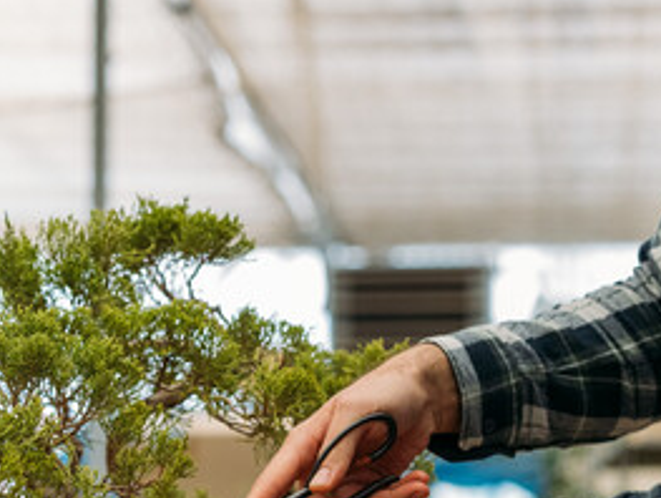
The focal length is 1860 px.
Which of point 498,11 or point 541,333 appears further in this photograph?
point 498,11

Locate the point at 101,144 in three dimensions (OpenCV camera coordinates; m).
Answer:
(-0.80, -0.37, 6.53)

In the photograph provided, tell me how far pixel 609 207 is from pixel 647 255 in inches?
448

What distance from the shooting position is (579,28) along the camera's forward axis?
8.84 m

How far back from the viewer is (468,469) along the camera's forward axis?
20.8 ft

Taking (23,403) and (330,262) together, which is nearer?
(23,403)

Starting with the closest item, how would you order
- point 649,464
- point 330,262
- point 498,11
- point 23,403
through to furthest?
point 23,403, point 498,11, point 649,464, point 330,262

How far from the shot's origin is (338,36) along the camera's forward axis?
899 centimetres

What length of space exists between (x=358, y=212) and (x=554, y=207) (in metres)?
1.36

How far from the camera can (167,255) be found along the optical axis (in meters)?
1.31

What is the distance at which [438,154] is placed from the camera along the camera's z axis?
36.8 ft

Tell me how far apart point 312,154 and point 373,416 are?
10119mm

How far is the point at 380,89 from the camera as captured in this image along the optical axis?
387 inches

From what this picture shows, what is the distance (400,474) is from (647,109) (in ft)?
30.5

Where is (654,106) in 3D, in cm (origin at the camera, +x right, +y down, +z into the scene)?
(178, -78, 1020)

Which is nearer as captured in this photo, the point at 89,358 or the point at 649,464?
the point at 89,358

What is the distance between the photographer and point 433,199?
494 inches

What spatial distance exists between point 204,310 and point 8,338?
16 centimetres

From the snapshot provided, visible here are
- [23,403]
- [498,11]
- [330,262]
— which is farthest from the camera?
[330,262]

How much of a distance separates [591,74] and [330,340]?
8.34m

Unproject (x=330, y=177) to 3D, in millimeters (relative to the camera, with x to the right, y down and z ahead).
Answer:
(0, -454, 11811)

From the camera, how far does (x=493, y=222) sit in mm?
13304

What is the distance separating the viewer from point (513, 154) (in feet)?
36.9
